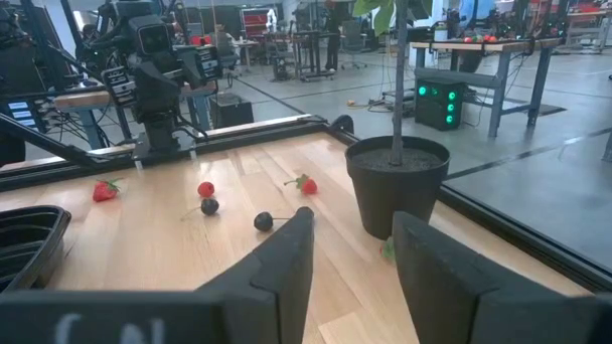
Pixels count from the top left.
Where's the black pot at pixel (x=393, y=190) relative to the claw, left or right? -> right
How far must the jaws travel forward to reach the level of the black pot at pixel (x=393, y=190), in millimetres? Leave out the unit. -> 226
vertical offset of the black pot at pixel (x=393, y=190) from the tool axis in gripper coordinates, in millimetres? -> down by 75
